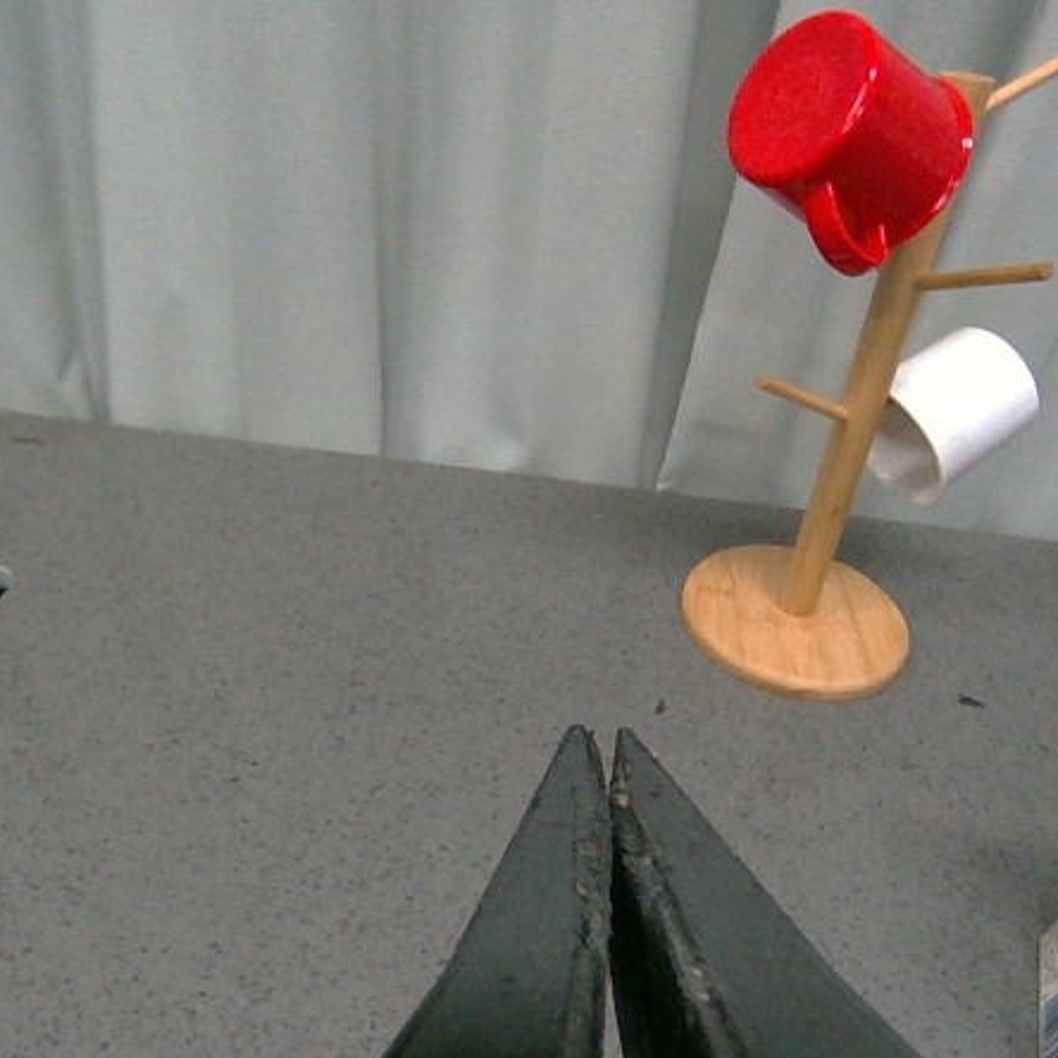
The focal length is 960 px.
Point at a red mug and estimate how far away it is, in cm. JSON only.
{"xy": [851, 137], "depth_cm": 34.4}
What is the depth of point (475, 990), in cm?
6.4
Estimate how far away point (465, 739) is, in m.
0.464
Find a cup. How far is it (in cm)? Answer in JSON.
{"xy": [963, 394], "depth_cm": 46.4}
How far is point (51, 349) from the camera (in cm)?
67.0
